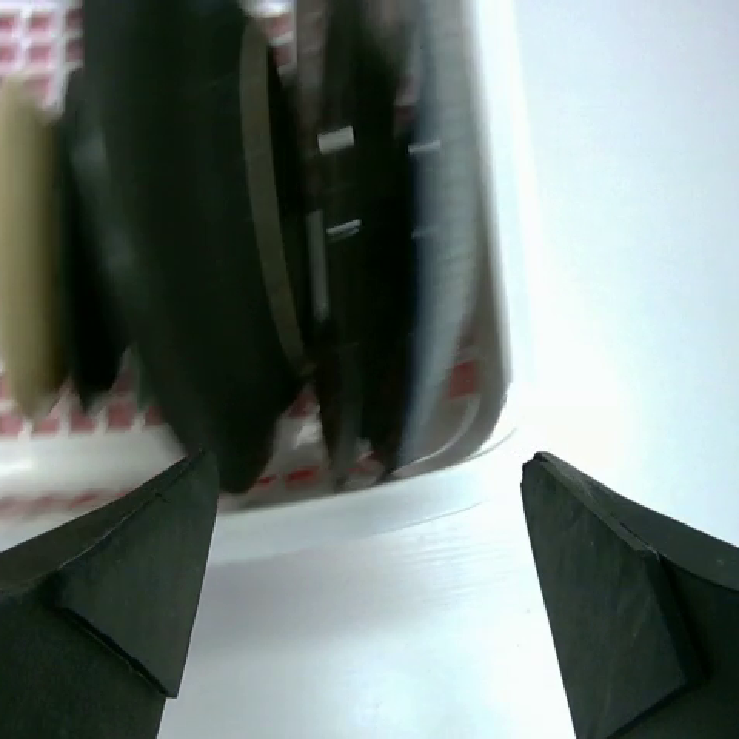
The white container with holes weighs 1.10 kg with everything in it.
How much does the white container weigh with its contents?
It weighs 1.10 kg with its contents.
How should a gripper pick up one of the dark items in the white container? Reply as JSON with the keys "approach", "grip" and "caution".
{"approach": "come in slowly from above, with the fingers on either side of one item", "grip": "close gently across its narrow side", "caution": "avoid catching the neighbouring items or the container's rim"}
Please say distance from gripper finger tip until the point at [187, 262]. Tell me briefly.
About 2.9 inches straight-line.
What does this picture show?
It shows a blurry close-up of a white container with holes, holding dark and tan items, with two dark gripper fingers in the foreground.
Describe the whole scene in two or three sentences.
A white basket with a grid of holes sits on a pale, shiny surface and holds several dark, slender items along with a tan one. The view is blurry, and the items are packed close together, leaning side by side. Two dark gripper fingers reach in from the lower left and lower right.
